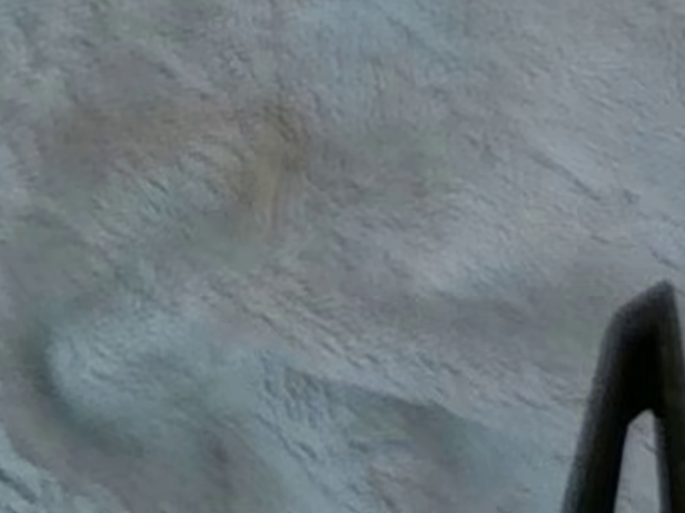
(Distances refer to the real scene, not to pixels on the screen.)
spatial distance pixel (194, 330) to pixel (361, 473) = 3.6 cm
measured depth of pixel (509, 26) = 16.9 cm
pixel (95, 286)–pixel (525, 448) distance = 7.1 cm
pixel (525, 448) observed depth = 17.9 cm
distance from camera to pixel (137, 424) = 18.8 cm
depth of pixel (194, 330) = 18.2 cm
pixel (137, 424)–pixel (509, 26) distance = 8.7 cm
